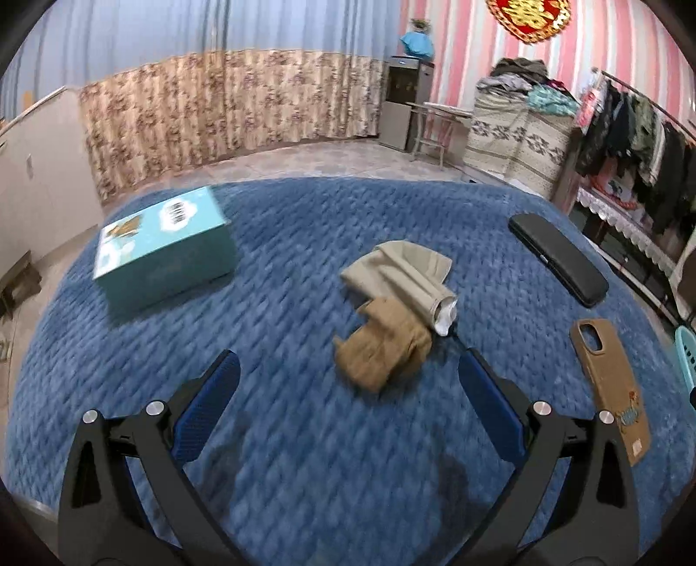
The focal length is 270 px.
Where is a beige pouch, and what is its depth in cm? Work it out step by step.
Pixel: (405, 270)
Opposite edges: (363, 255), (456, 302)
Span in the image = √((456 - 363)² + (302 - 255)²) = 104 px
Physical span ≈ 7.2 cm
Depth = focal length · physical span / span in the image = 270 · 7.2 / 104 = 18.7 cm
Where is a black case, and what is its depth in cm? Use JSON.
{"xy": [557, 261], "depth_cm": 23.4}
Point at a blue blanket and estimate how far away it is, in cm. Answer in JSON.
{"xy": [305, 457], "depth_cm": 10.8}
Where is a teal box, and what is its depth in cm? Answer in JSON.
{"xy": [165, 248], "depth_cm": 14.9}
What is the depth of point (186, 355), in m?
0.140
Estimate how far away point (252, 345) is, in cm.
15.3
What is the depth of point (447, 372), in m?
0.151
